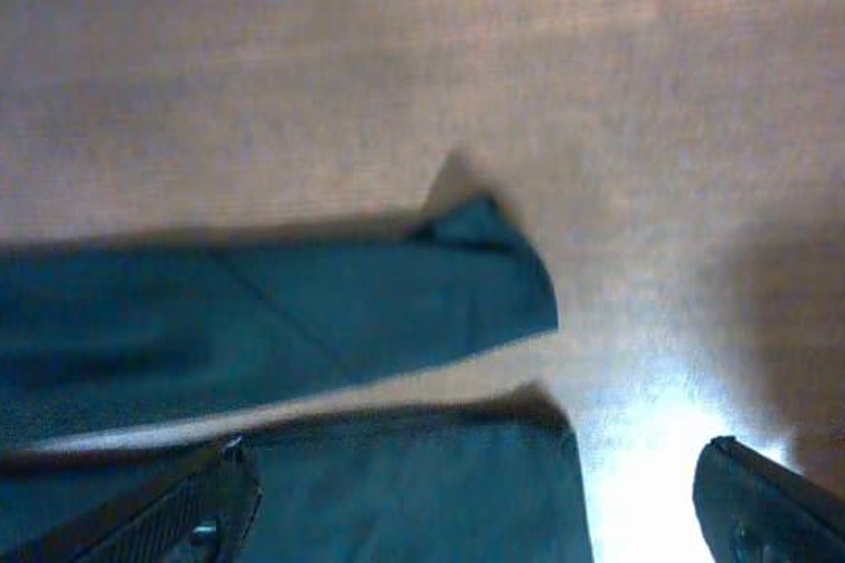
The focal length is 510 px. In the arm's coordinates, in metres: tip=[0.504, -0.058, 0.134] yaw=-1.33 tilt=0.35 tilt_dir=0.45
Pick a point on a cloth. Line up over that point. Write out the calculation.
Cloth: at (136, 335)
Spot straight below the gripper: (499, 332)
Error right in the image ≈ -0.176 m
Error up in the image ≈ -0.006 m
Image right, in the arm's axes = (cos(yaw), sin(yaw)) = (cos(-1.33), sin(-1.33)) = (0.238, -0.971)
Image up, in the arm's axes = (-sin(yaw), cos(yaw)) = (0.971, 0.238)
Move = error right * image right + error up * image up = -0.176 * (0.238, -0.971) + (-0.006) * (0.971, 0.238) = (-0.048, 0.169) m
Goal = tip + move = (0.504, -0.058) + (-0.048, 0.169) = (0.456, 0.111) m
Length of the move = sqrt((-0.048)^2 + 0.169^2) = 0.176 m
Lined up to begin with (within 0.02 m)? 0.176 >= 0.02, so no
